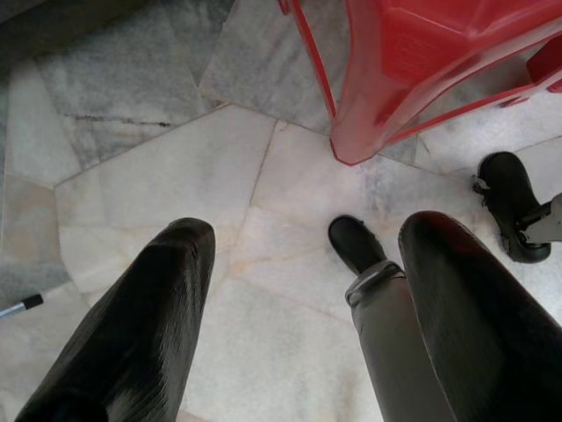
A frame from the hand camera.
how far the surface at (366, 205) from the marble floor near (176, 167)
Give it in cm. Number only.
35.2
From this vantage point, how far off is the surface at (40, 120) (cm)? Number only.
68.2
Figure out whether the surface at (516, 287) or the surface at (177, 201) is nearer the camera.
surface at (516, 287)
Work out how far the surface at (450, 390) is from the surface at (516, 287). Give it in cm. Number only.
2.9
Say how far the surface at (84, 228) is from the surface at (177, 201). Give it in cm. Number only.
20.2
